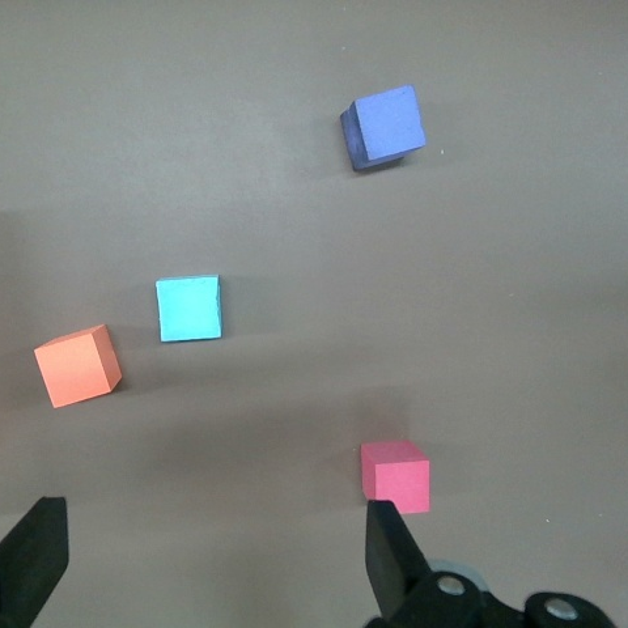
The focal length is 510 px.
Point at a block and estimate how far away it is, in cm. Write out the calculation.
Pixel: (77, 363)
Endpoints: (43, 377), (116, 355)
Span in the image = √((116 - 43)² + (377 - 355)²) = 76 px
Actual span ≈ 7.6 cm
Distance from the camera = focal length × actual span / span in the image = 510 × 7.6 / 76 = 51.0 cm
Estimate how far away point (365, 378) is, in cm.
57.8
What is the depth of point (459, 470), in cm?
59.9
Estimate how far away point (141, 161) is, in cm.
53.2
